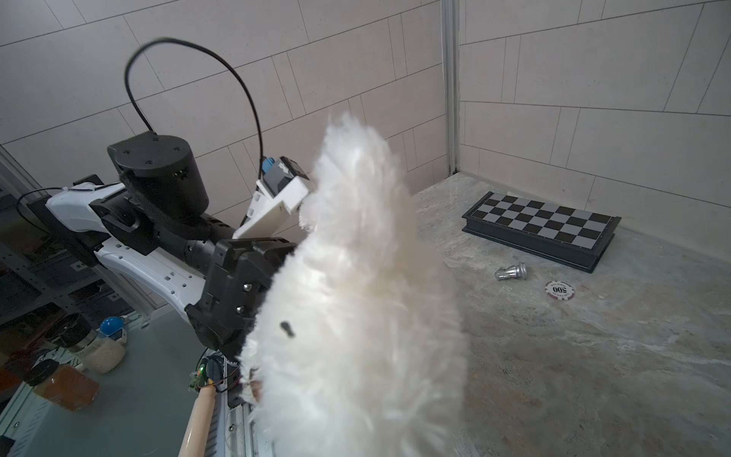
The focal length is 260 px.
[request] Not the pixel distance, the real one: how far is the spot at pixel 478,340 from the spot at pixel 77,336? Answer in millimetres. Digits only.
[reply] 768
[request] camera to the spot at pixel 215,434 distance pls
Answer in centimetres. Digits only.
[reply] 6.8
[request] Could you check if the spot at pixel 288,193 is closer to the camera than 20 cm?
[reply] Nope.
